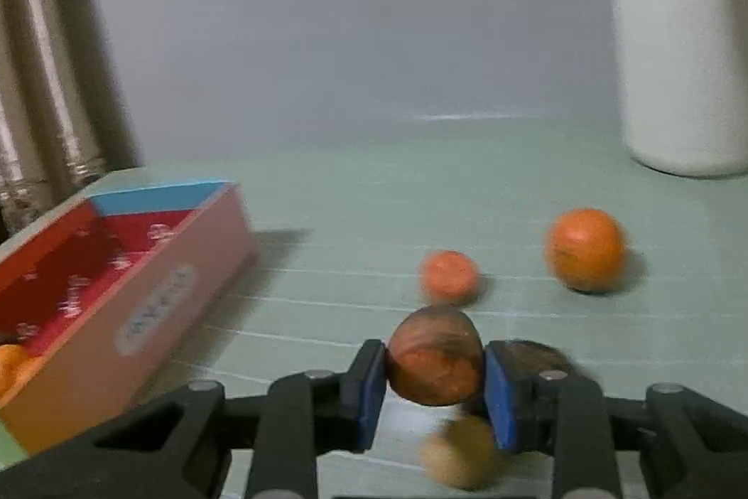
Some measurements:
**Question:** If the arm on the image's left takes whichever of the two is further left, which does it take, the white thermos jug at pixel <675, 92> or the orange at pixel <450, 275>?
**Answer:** the orange

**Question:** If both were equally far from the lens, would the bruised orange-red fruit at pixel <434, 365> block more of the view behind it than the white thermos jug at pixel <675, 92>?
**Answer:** no

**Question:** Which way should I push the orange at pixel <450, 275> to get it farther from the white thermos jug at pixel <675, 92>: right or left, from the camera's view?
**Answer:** left

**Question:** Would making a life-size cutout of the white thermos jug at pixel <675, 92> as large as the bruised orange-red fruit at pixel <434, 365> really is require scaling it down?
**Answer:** yes

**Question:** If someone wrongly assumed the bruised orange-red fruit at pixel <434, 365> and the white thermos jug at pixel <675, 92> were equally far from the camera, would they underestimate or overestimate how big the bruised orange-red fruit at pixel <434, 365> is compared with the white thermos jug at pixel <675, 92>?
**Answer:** overestimate

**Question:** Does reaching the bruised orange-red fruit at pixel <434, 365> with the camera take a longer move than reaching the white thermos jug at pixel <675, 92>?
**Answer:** no

